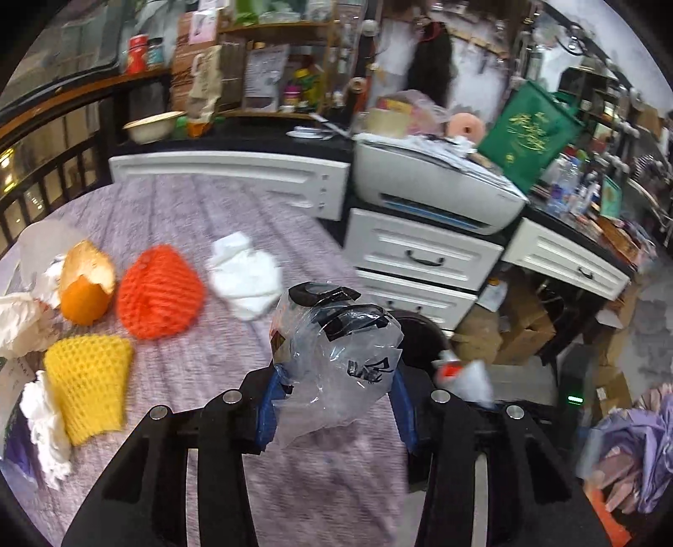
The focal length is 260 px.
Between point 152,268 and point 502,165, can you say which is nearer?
point 152,268

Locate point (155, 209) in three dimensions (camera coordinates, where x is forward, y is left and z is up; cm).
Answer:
(31.6, 28.3, 11.4)

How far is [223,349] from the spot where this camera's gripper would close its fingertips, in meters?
0.11

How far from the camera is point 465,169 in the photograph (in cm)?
45.5

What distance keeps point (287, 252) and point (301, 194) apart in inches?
13.57

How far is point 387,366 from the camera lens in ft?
0.31

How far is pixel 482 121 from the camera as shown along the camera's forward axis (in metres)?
0.71

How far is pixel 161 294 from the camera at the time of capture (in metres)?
0.17

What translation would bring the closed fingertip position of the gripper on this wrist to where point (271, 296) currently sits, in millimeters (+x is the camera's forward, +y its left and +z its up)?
(84, 55, 23)

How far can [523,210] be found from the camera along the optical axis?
20.71 inches

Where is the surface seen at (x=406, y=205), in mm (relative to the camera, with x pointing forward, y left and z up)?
(564, -160, 177)

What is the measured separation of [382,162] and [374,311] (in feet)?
1.53

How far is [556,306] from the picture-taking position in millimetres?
892

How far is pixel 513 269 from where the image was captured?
3.333 ft

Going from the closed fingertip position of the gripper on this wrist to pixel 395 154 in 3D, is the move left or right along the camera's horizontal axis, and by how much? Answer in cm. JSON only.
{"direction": "right", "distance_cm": 11.5}

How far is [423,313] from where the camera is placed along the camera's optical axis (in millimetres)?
788

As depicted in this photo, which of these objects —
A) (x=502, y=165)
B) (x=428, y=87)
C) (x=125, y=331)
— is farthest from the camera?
(x=428, y=87)

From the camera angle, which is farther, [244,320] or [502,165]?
[502,165]

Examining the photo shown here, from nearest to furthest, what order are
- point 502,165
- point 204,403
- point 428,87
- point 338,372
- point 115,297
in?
point 338,372 → point 204,403 → point 115,297 → point 502,165 → point 428,87

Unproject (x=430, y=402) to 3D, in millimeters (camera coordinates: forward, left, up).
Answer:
(75, -31, -39)

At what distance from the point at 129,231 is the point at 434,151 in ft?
1.86

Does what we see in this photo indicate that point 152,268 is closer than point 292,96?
Yes

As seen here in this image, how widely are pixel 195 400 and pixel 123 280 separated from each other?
12.6 centimetres

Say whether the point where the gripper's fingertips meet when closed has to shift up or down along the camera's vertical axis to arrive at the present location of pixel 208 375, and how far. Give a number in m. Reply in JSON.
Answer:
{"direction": "down", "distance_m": 0.034}

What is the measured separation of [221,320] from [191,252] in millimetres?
110

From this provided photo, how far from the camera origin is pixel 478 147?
58.6 cm

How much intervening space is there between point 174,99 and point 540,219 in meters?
1.26
